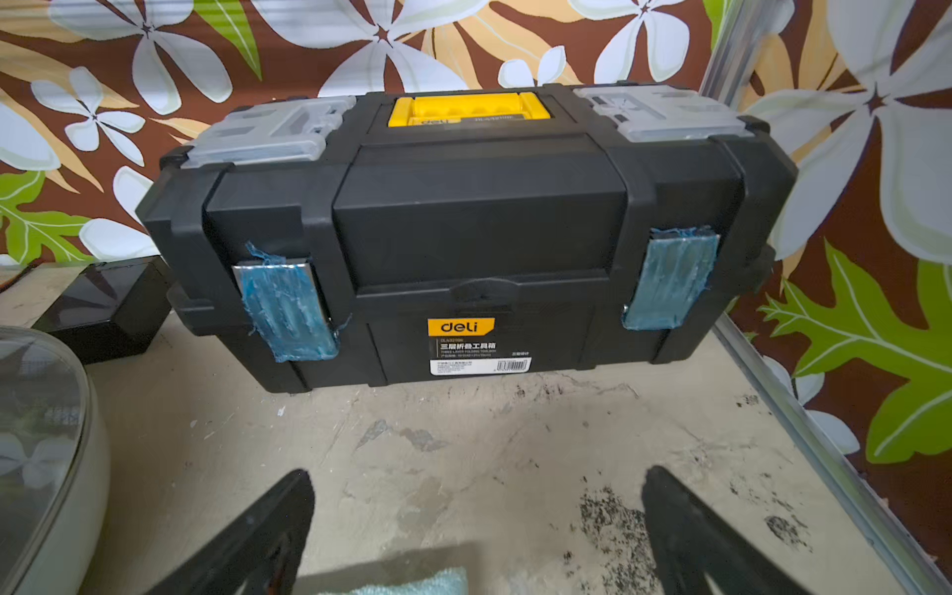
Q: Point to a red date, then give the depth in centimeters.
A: Not in frame
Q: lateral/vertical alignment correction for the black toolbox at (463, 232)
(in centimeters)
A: left: 0.8 / up: 3.0
